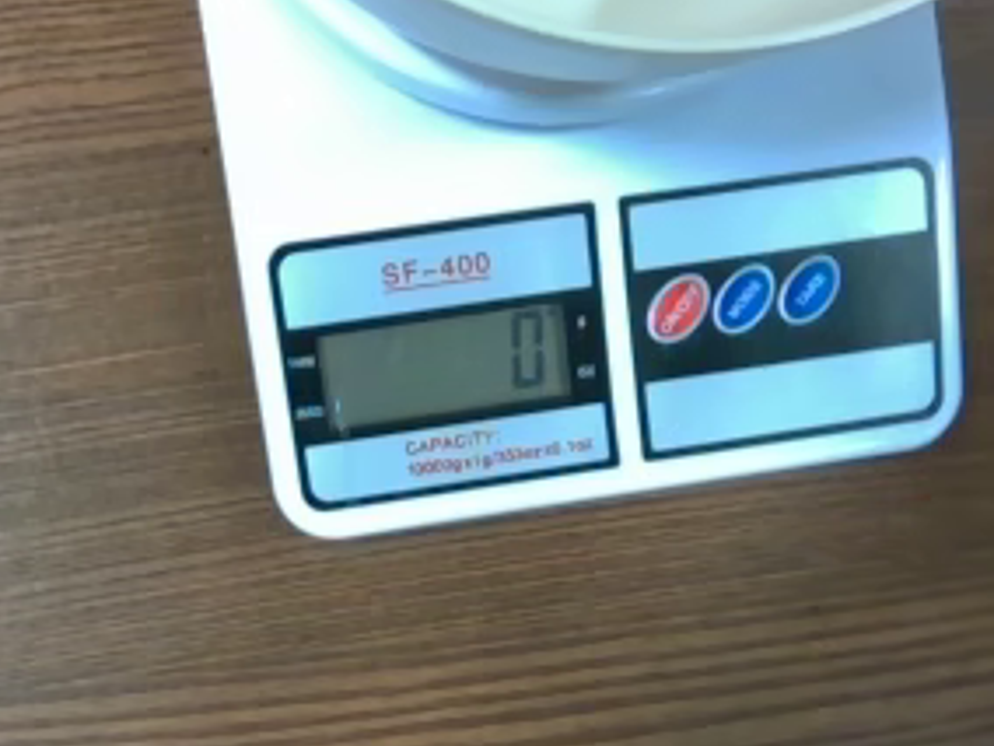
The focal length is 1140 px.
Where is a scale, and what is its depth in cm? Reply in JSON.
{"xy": [600, 302], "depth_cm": 23.7}
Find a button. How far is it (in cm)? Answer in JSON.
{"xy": [810, 288], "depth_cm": 24.0}
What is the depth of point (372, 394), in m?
0.24
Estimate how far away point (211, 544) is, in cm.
25.6
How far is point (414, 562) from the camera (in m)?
0.26
